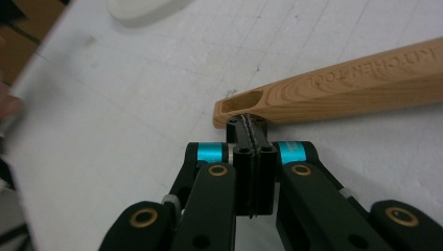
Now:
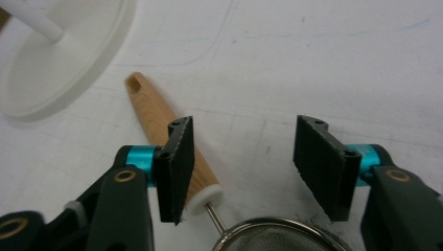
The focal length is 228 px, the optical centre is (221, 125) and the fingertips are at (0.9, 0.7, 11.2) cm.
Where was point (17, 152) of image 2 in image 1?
[126, 55]
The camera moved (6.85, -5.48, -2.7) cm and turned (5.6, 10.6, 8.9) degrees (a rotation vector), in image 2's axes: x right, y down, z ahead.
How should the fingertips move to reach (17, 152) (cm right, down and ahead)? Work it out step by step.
Same point in image 1: (126, 55)
Lens distortion: small
Corrected for the turn = (126, 55) rotated by (-5.6, -10.6, -8.9) degrees = (66, 93)
Shift in y = 93 - 152 = -59 px
Pixels from centre = 93 - 125 = -32 px
Depth = (focal length * move down - pixels from centre * move ahead) / shift = (228 * (-5.48) - (-32) * (-2.7)) / (-59) = (-1249.44 - 86.4) / (-59) = -1335.84 / (-59) = 22.6 cm
Right of the camera: about -20.5 cm
Down from the camera: about 2.7 cm
Offset = (right, down, depth) - fingertips = (-20.5, 2.7, 22.6) - (0.9, 0.7, 11.2) = (-21.4, 2.0, 11.4) cm
Would closing now pinch that exact spot? no
